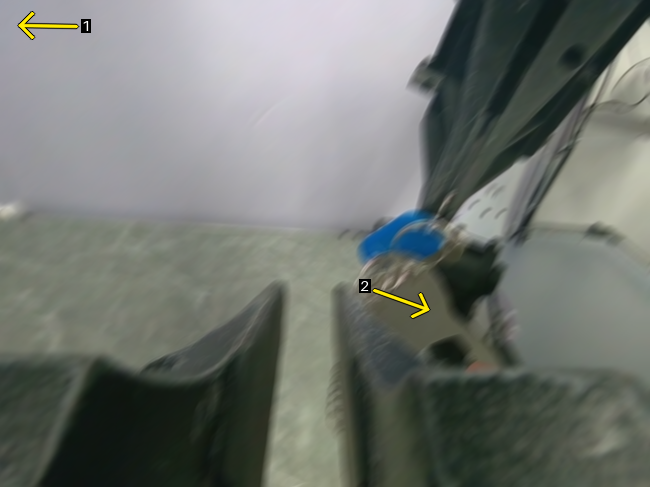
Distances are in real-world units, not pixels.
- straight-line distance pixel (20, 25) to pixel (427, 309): 29.5 inches.
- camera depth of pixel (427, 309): 7.3 inches.
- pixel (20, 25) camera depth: 23.6 inches.
